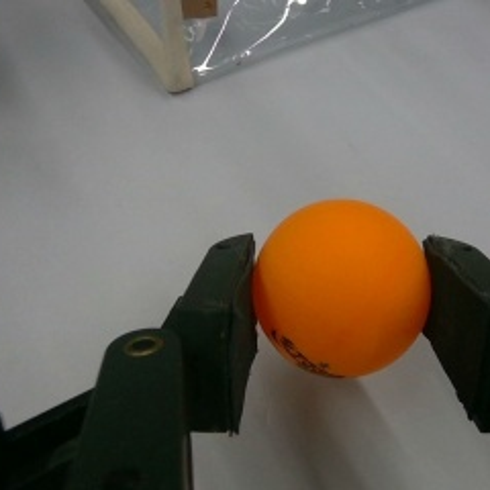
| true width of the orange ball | 3.2 cm |
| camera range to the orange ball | 7.3 cm |
